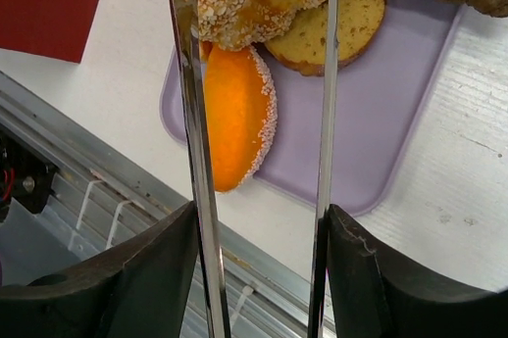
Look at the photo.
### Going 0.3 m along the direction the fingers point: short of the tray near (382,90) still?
no

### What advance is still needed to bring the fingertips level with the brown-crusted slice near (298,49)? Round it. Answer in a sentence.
Moving straight along its axis, the tool tip reaches the level of the brown-crusted slice near (298,49) after 0.16 m.

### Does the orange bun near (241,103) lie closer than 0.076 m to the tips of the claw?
no

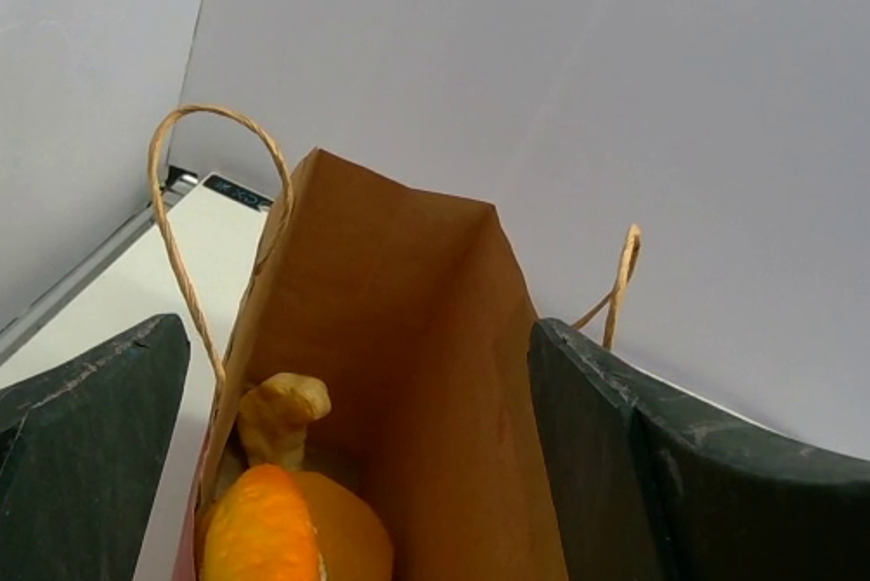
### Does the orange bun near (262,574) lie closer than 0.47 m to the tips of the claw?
yes

